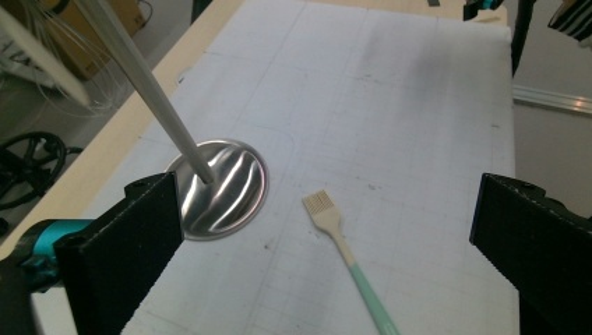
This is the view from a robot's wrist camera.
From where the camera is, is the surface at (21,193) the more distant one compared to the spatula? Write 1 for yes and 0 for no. 1
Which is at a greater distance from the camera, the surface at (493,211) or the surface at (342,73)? The surface at (342,73) lies farther out.
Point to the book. This photo doesn't show any book.
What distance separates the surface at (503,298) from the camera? Somewhere near 0.298 m.
